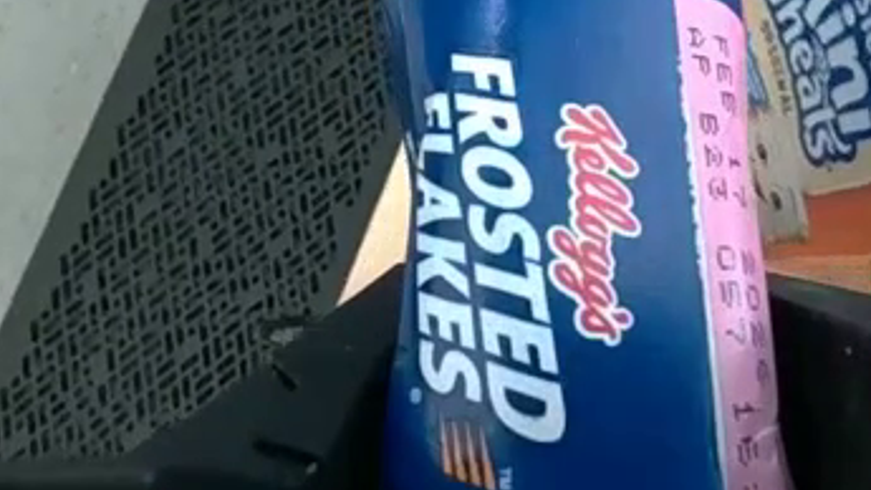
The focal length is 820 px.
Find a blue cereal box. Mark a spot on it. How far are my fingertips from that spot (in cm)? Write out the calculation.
Where the fingertips would meet: at (548, 299), depth ≈ 11.0 cm
Blue cereal box: at (592, 481), depth ≈ 6.5 cm
Ahead = object depth − fingertip depth = 6.5 − 11.0 = -4.5 cm
Right of the fingertips ≈ -0.1 cm
Down from the fingertips ≈ 0.7 cm
Straight-line distance = √(ahead² + right² + down²) = √((-4.5)² + (-0.1)² + 0.7²) = 4.6 cm
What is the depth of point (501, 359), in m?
0.068
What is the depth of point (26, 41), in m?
1.230
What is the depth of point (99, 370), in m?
0.606
